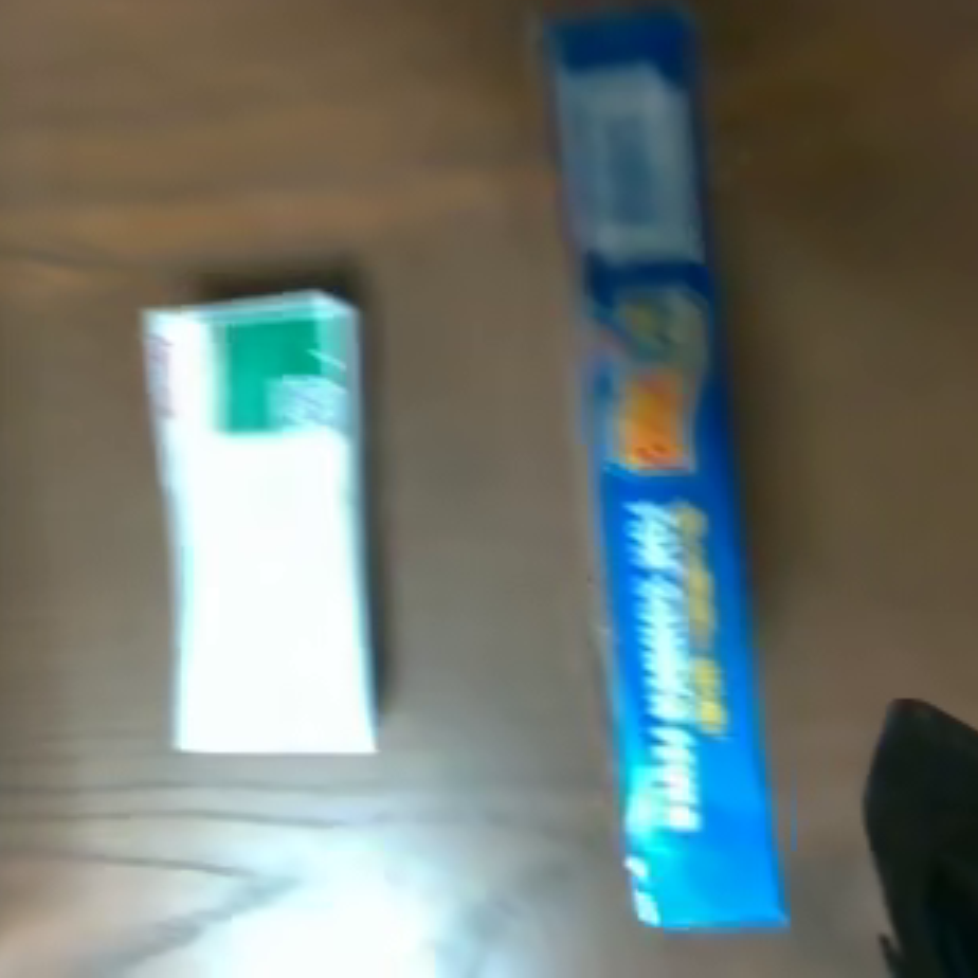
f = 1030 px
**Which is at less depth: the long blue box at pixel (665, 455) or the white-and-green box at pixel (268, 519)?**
The long blue box

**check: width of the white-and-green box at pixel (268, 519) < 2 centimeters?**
No

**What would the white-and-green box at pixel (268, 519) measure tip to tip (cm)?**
~12.2 centimeters

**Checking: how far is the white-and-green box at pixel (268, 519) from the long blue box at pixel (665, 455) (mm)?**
~122 millimeters

